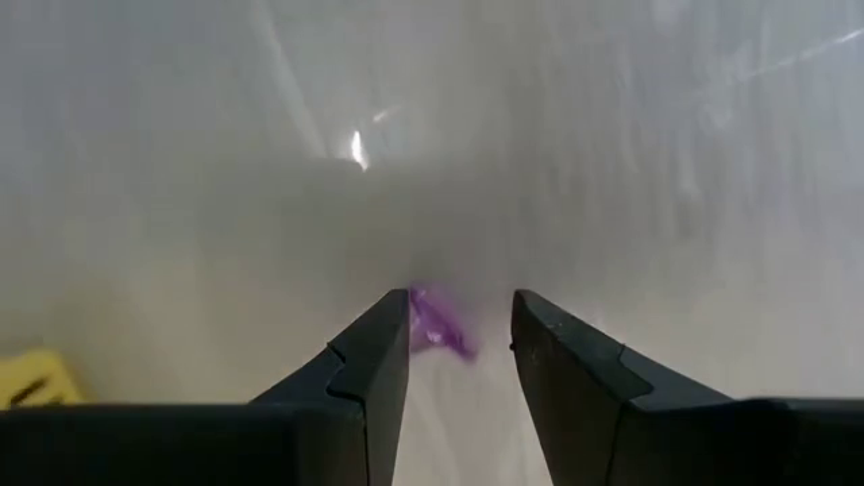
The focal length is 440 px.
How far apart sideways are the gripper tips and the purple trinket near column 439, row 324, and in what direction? I'd say 8 mm left.
